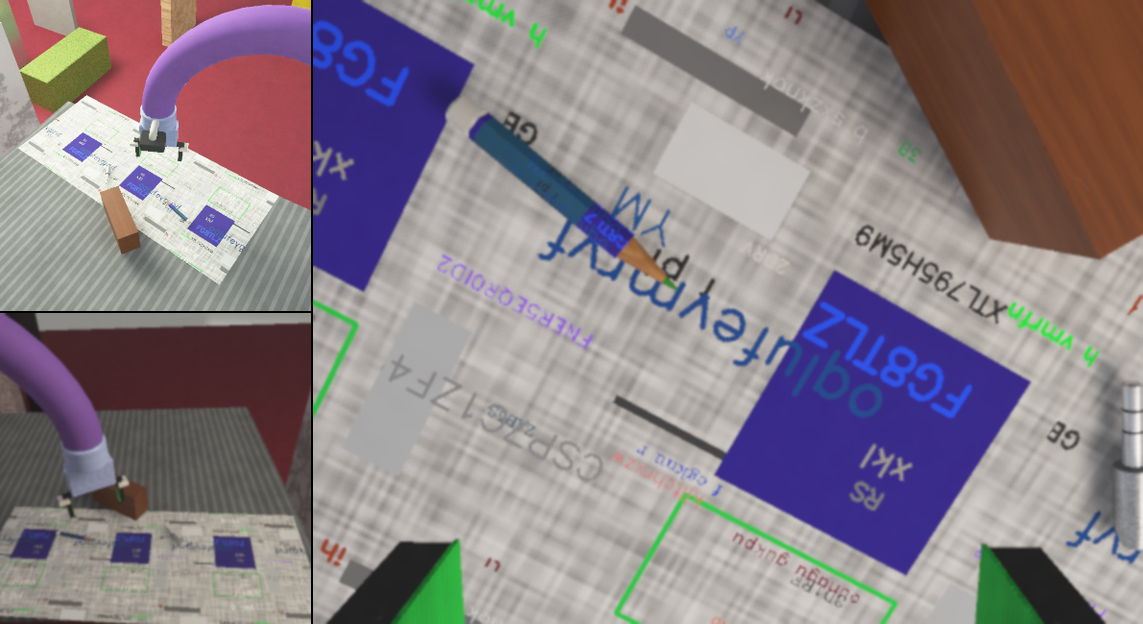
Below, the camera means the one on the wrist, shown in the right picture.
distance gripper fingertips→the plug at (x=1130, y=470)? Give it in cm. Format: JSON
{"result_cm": 18.5}
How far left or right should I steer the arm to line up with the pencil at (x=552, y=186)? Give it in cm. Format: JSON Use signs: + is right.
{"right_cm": -5.3}
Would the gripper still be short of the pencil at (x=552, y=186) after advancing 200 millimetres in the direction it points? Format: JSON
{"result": false}
